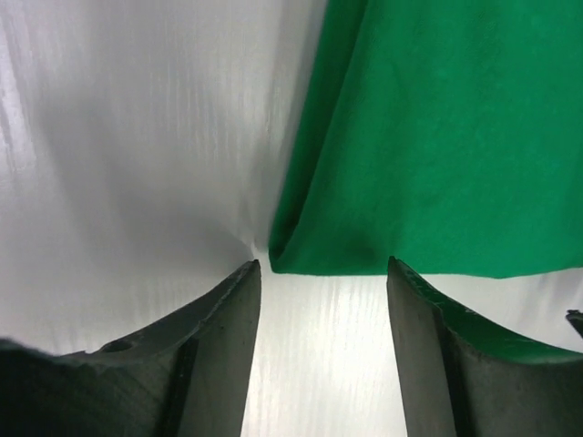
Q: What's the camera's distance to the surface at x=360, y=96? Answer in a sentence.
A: From the viewpoint of this photo, the surface at x=360, y=96 is 12.8 centimetres away.
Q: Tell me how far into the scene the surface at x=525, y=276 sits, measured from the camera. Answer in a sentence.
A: The distance between the lens and the surface at x=525, y=276 is 24.3 centimetres.
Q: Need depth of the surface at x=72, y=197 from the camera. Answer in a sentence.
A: The distance between the lens and the surface at x=72, y=197 is 11.7 centimetres.
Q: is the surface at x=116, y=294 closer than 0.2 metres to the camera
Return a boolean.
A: True
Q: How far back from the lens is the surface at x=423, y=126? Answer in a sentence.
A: The camera sees the surface at x=423, y=126 at a depth of 14.2 centimetres.
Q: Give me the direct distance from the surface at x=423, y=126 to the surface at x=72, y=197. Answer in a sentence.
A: As the crow flies, the surface at x=423, y=126 to the surface at x=72, y=197 is 11.6 centimetres.
